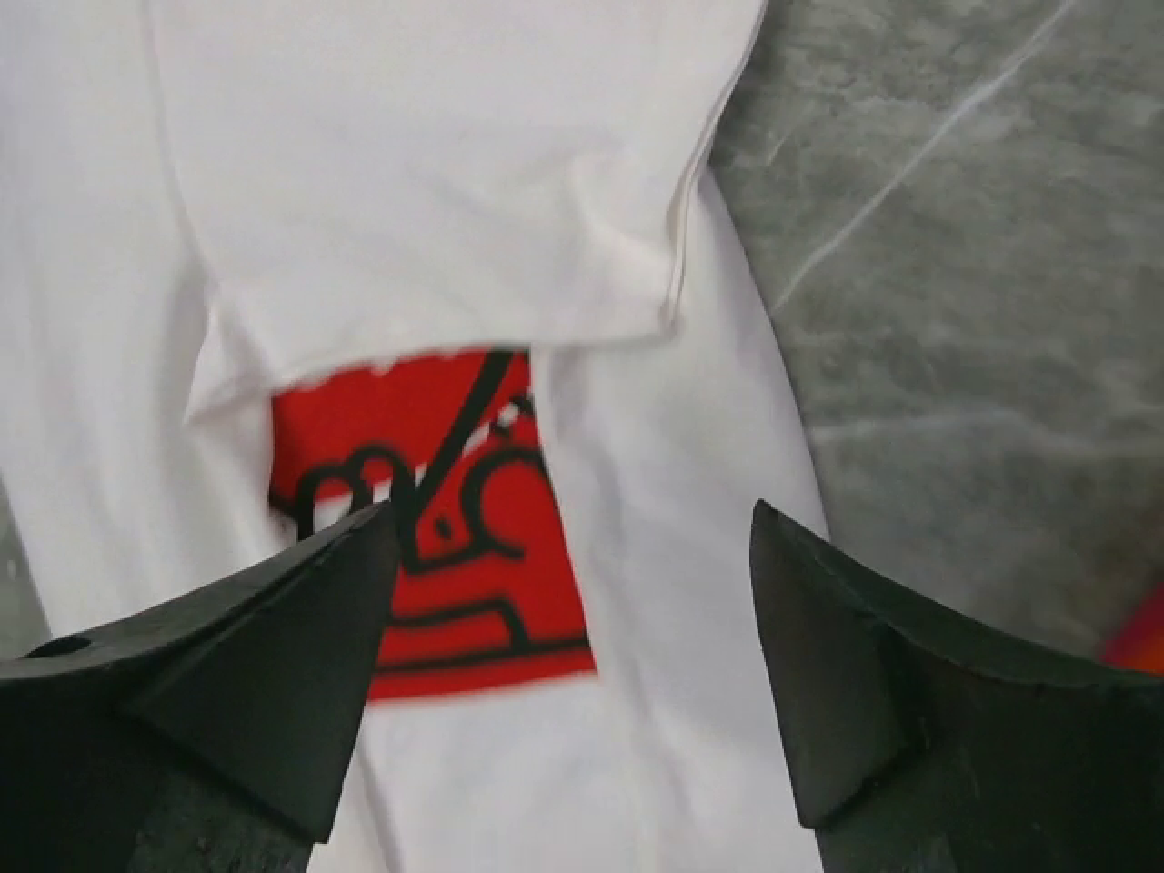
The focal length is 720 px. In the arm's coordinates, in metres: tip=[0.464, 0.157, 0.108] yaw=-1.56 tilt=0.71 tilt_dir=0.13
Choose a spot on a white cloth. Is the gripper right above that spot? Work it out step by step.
White cloth: pixel (264, 195)
Where the gripper would land: (612, 444)
Offset right in the image ≈ -0.108 m
Offset up in the image ≈ 0.079 m
Image right, in the arm's axes = (cos(yaw), sin(yaw)) = (cos(-1.56), sin(-1.56)) = (0.011, -1.000)
Image up, in the arm's axes = (-sin(yaw), cos(yaw)) = (1.000, 0.011)
Move = offset right × image right + offset up × image up = -0.108 × (0.011, -1.000) + 0.079 × (1.000, 0.011) = (0.078, 0.109) m
Goal = tip + move = (0.464, 0.157) + (0.078, 0.109) = (0.542, 0.266) m
Distance to move = √(0.078² + 0.109²) = 0.134 m
Lined up (within 0.02 m)? 0.134 ≥ 0.02, so no
